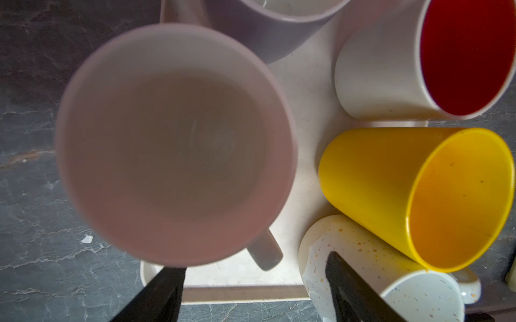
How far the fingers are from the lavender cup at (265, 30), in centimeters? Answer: 11.1
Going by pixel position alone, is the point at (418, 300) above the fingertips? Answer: no
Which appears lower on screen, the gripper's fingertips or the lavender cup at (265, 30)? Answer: the gripper's fingertips
